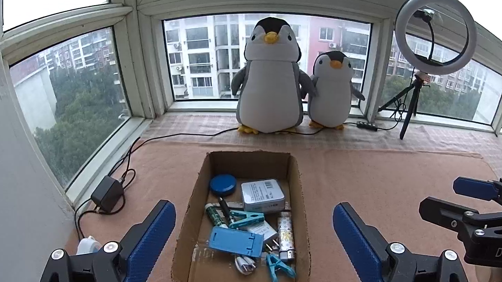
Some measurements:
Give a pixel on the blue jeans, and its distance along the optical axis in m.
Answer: I can't spot any blue jeans.
